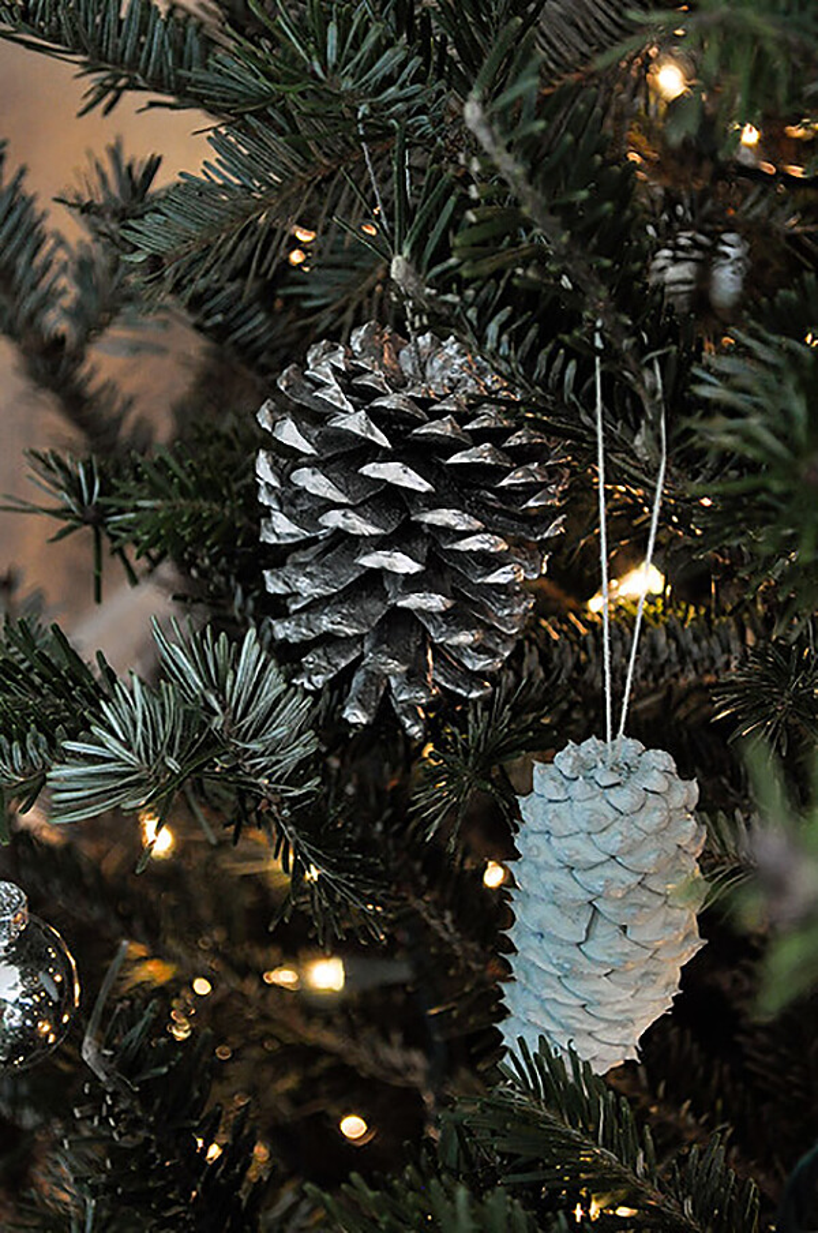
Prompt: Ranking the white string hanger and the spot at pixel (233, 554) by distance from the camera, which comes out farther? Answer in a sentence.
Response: Measured from the camera, the farther of the white string hanger and the spot at pixel (233, 554) is the spot at pixel (233, 554).

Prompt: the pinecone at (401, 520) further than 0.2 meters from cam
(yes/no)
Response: Yes

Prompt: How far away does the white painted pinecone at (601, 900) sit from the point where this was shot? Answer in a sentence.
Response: The range from the camera to the white painted pinecone at (601, 900) is 0.391 meters.

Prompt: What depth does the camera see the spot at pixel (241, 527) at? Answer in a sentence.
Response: The range from the camera to the spot at pixel (241, 527) is 0.466 meters.

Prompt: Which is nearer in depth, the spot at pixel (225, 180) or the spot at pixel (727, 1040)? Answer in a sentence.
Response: Of the spot at pixel (225, 180) and the spot at pixel (727, 1040), nearest the camera position is the spot at pixel (225, 180).

